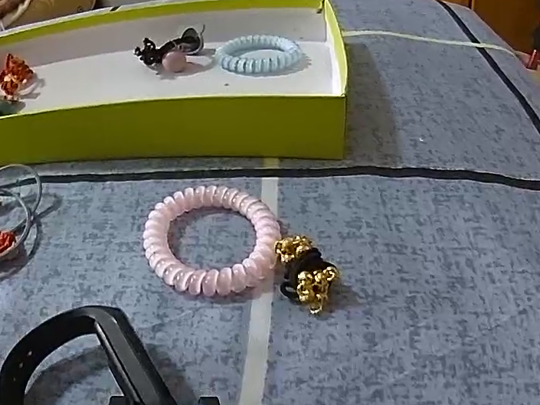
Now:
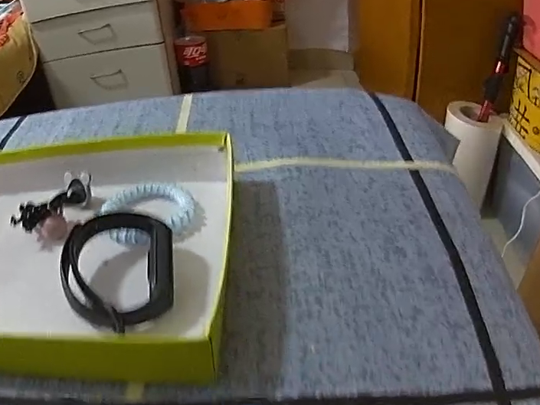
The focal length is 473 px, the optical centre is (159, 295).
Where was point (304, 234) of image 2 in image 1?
[397, 75]
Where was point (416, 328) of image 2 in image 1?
[501, 138]
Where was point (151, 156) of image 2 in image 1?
[257, 16]
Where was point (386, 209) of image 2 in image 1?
[462, 67]
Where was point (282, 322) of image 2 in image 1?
[391, 123]
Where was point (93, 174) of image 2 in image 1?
[205, 26]
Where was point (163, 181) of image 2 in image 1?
[269, 35]
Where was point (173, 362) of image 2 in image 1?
[311, 126]
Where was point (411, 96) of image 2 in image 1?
hidden
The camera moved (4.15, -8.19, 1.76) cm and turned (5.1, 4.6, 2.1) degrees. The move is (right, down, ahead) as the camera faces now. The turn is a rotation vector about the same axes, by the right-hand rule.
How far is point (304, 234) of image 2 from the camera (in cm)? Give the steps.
Same point in image 1: (397, 75)
Lens distortion: too large to triangulate
Depth: about 23.5 cm
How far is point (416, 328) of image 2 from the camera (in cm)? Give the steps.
Same point in image 1: (501, 138)
Lens distortion: too large to triangulate
Depth: about 18.3 cm
